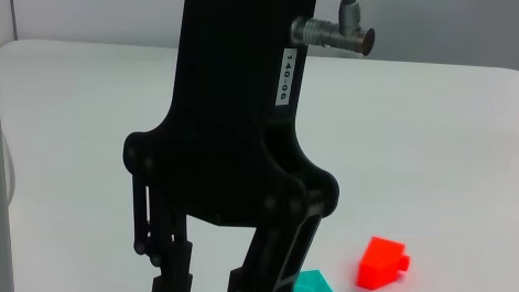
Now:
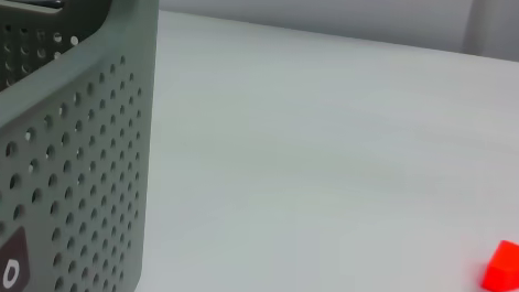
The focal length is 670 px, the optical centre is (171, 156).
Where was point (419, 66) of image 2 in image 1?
hidden
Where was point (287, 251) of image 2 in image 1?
hidden
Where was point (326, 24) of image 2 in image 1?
hidden
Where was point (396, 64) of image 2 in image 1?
hidden
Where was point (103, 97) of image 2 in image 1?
out of view
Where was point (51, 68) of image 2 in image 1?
out of view
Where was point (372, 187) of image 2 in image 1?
hidden
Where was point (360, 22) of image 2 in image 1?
hidden
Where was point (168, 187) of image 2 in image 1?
[49, 223]
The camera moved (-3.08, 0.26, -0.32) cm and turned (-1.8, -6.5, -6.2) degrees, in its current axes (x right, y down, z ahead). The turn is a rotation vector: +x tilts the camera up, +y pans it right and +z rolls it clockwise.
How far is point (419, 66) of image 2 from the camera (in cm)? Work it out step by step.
Same point in image 1: hidden, so can't triangulate
Estimated depth ~ 68.6 cm
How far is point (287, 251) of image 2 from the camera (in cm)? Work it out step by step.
Same point in image 1: hidden, so can't triangulate
Estimated depth ~ 38.9 cm
